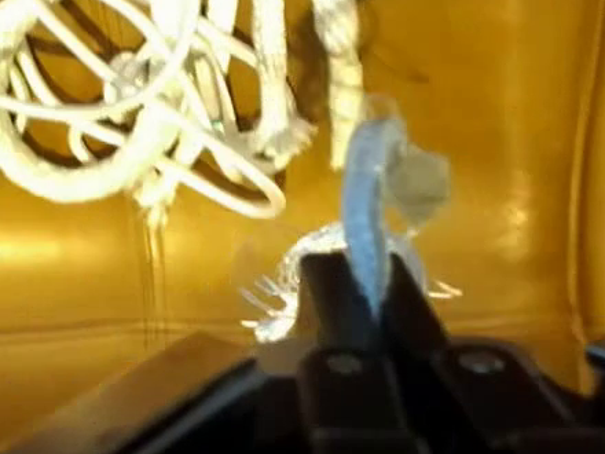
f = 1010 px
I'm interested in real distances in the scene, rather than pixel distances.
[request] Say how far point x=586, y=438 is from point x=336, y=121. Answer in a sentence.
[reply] I'd say 14.5 in.
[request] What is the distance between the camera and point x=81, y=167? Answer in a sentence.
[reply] It's about 19.4 in away.
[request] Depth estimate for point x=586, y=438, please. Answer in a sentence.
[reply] That's 4.3 in.
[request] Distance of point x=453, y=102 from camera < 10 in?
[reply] no
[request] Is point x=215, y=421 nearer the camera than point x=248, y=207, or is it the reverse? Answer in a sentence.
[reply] It looks like point x=215, y=421 is nearer.
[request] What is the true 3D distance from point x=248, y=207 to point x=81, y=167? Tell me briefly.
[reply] roughly 3.4 in
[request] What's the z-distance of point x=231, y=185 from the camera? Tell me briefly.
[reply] 19.5 in from the camera.
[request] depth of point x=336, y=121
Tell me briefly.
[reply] Roughly 18.5 in.
